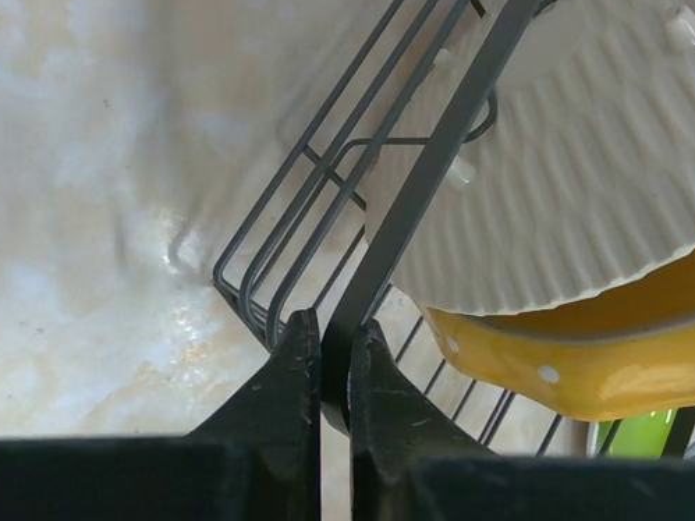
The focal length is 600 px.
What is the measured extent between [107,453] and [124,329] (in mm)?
200

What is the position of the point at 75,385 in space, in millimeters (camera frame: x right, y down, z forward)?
(-98, 45, 214)

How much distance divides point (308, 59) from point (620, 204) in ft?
0.487

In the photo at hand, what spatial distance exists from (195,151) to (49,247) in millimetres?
62

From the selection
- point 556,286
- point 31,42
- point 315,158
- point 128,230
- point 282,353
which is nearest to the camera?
point 282,353

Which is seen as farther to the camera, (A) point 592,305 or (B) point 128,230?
(B) point 128,230

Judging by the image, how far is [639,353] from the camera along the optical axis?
6.02 inches

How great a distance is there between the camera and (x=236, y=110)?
0.231 meters

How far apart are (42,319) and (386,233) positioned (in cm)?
13.2

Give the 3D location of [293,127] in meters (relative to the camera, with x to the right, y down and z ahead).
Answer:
(-0.023, -0.055, 0.249)

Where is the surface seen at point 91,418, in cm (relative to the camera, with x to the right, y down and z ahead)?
(-9.5, 5.8, 22.0)

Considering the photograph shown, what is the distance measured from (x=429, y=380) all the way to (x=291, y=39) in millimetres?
195

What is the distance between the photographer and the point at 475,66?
143 mm

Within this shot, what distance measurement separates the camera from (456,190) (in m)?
0.182

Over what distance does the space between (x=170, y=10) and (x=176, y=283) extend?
0.099 m

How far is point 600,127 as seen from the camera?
0.502 ft

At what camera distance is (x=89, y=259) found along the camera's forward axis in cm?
20.8

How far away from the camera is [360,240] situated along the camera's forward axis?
0.927 ft

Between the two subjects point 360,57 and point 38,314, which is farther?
point 360,57

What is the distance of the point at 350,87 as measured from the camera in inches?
10.39

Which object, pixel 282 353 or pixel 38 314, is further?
pixel 38 314

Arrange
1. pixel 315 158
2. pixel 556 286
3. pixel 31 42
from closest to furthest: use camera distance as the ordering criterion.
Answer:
pixel 556 286 < pixel 31 42 < pixel 315 158

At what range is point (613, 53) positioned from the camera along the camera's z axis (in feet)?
0.512
